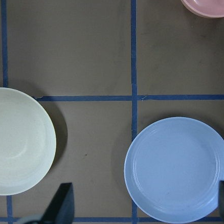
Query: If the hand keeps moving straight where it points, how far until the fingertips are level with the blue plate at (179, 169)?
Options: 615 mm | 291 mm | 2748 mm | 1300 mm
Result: 291 mm
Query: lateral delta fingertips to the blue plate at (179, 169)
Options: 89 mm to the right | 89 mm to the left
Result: 89 mm to the right
